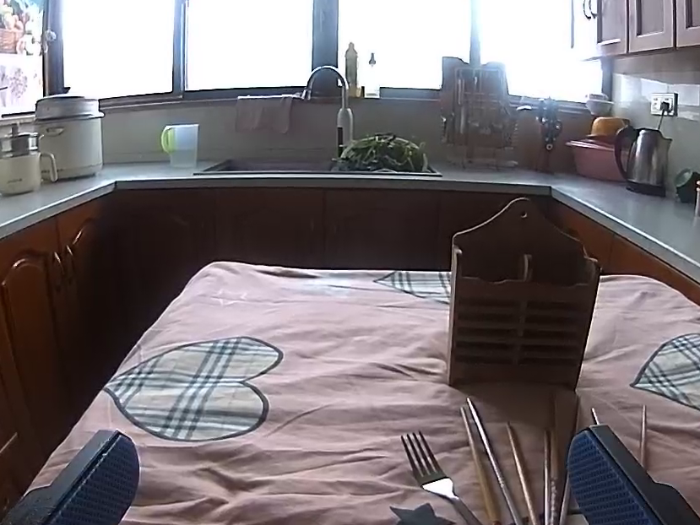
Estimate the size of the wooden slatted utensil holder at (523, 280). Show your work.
Actual size ≈ 18.8 cm
Edge pixels: (520, 381), (528, 200)
Size in the image = √((528 − 520)² + (381 − 200)²) = 181 px
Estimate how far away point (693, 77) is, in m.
1.426
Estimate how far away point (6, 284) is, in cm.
104.6
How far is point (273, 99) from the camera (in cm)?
199.7
